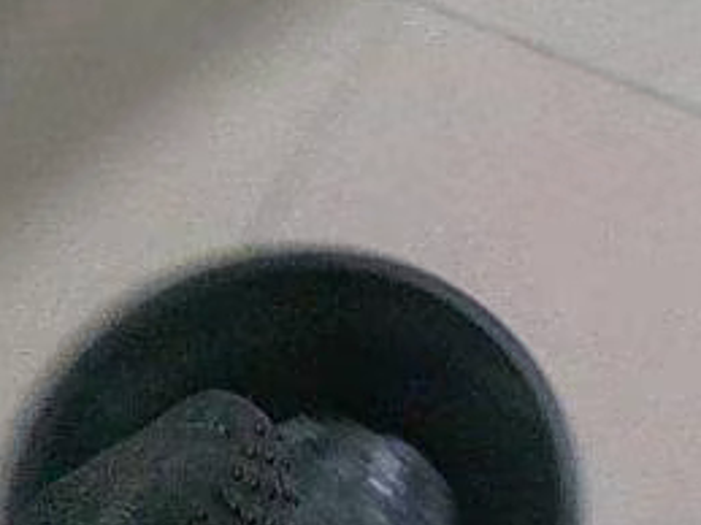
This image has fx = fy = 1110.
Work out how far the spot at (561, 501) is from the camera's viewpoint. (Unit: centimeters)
Its depth is about 45.1 cm.
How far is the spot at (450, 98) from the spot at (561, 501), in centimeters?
The distance is about 43.9 cm.
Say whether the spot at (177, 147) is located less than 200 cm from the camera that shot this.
Yes.
